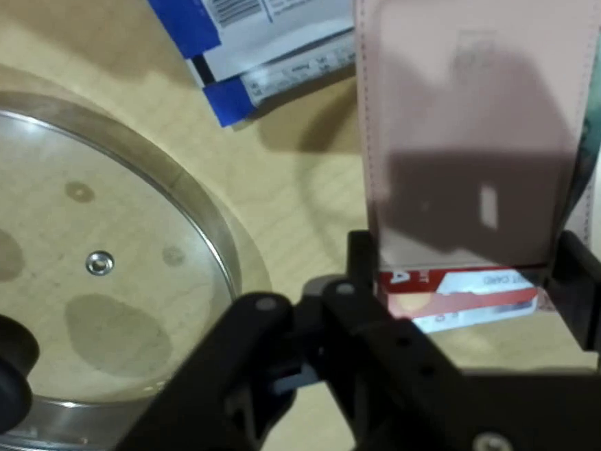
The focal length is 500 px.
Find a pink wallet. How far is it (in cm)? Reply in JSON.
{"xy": [464, 123], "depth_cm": 13.9}
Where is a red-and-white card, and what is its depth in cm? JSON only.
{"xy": [462, 297], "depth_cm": 16.3}
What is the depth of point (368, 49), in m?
0.131
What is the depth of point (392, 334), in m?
0.098
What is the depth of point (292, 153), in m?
0.245
